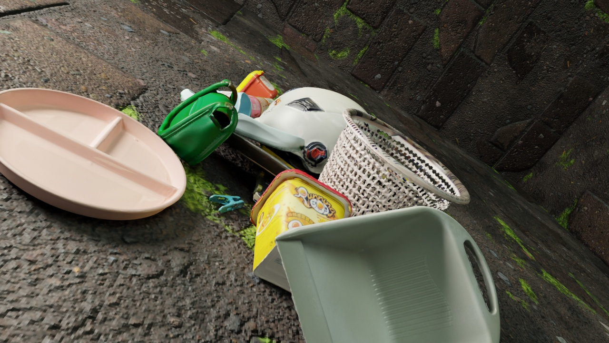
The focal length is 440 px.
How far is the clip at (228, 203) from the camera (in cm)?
61.2
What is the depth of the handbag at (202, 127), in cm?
65.9
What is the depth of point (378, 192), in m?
0.852
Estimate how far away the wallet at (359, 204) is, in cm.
90.1
